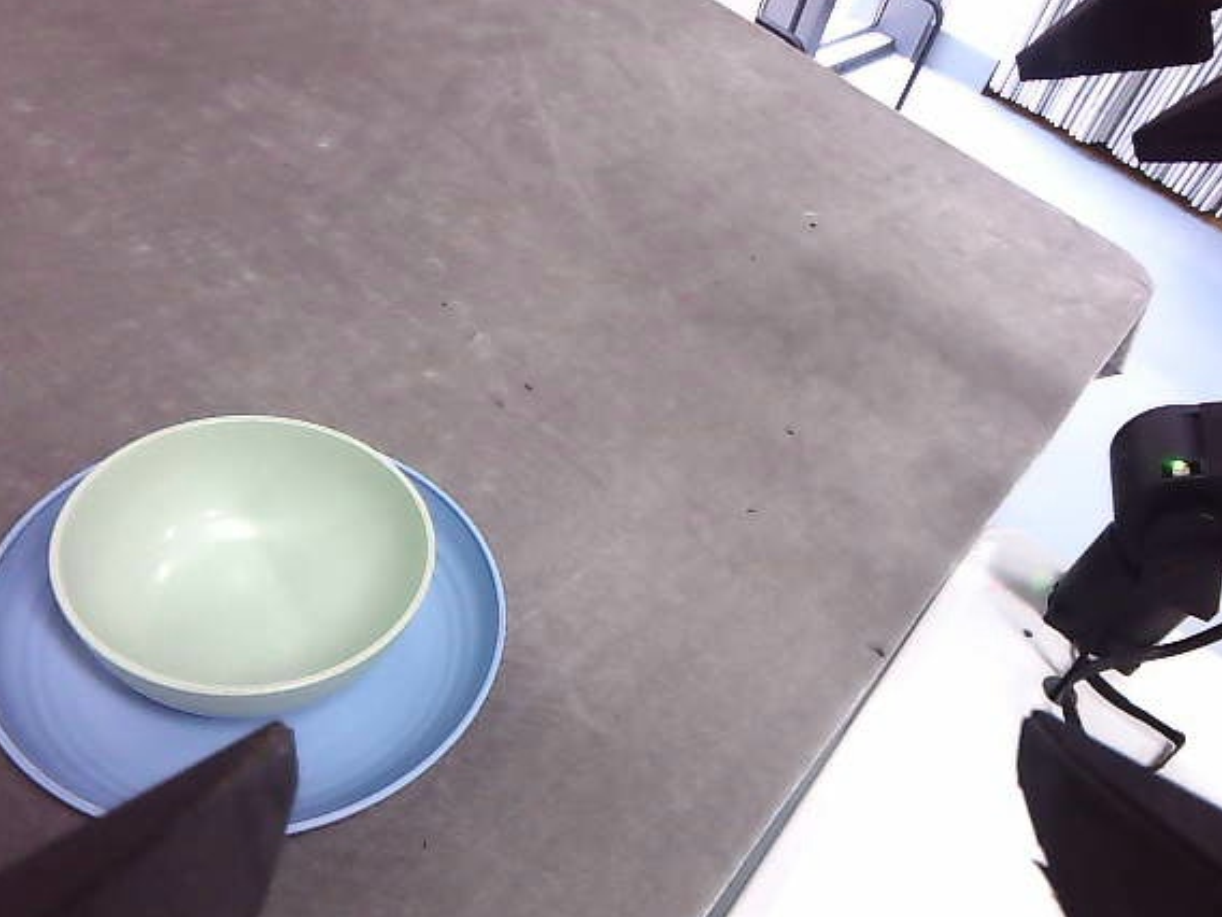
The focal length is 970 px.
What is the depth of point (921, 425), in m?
0.66
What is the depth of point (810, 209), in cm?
81.5
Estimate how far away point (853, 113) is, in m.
0.97
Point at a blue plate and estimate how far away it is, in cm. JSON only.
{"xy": [78, 732], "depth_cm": 37.0}
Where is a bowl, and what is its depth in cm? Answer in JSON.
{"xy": [242, 556], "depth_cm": 44.6}
